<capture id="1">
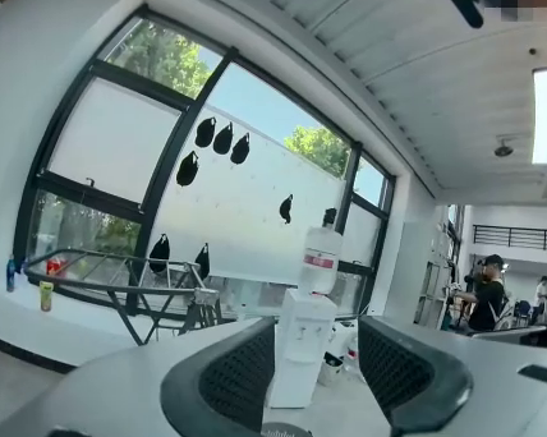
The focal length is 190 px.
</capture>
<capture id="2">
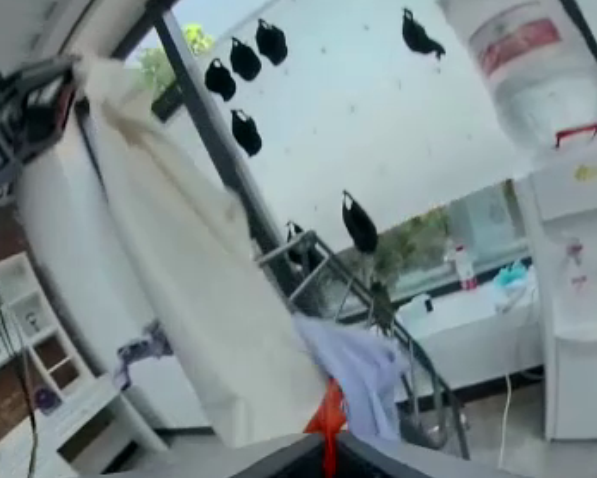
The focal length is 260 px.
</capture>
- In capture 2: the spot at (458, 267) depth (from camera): 0.94m.
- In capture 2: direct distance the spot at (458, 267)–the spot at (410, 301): 0.27m.
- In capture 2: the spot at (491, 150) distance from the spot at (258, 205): 1.09m.
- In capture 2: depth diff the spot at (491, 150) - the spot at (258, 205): -0.37m.
